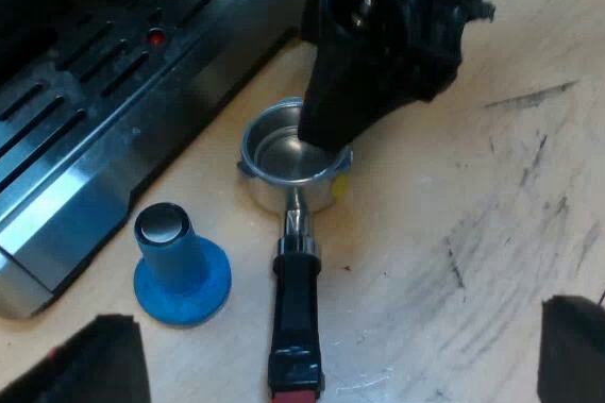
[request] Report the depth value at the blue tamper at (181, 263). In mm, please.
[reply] 304
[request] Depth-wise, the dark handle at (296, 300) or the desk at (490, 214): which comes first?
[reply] dark handle
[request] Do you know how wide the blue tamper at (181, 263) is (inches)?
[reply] 1.9
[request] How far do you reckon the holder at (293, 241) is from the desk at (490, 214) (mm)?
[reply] 121
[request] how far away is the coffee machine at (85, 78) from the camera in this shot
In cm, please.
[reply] 34.9
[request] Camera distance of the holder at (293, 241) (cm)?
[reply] 34.0
